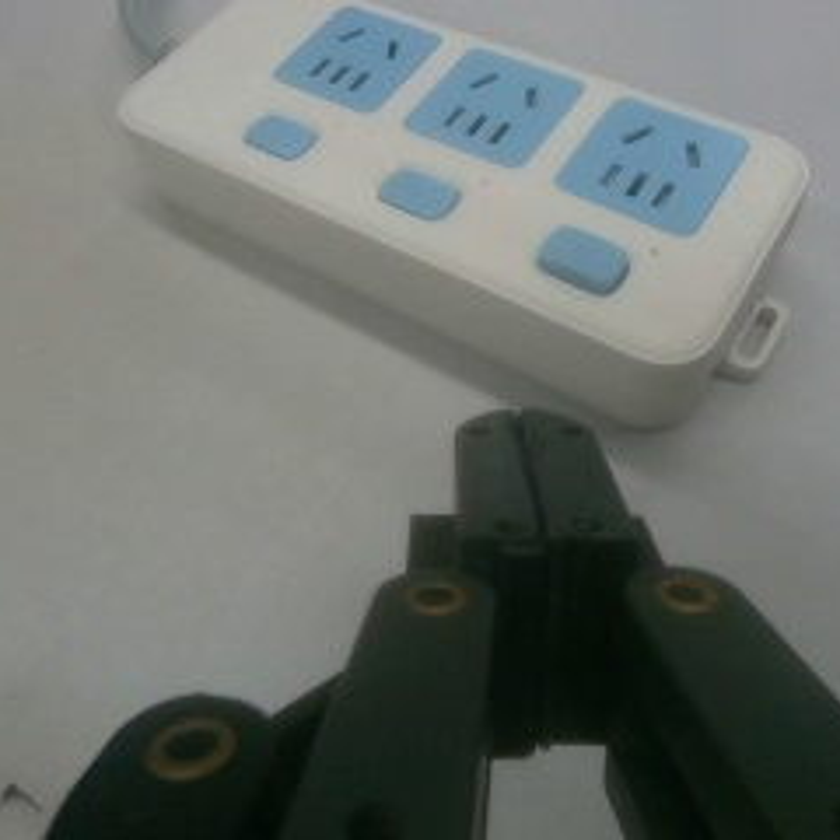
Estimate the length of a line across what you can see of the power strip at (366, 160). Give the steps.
Actual span: about 17.5 cm
Opposite edges: (142, 80), (781, 309)
Span in pixels = sqrt((781 - 142)^2 + (309 - 80)^2) = 679 px
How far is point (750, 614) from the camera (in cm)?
6.9
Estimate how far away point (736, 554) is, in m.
0.158
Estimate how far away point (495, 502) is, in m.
0.087
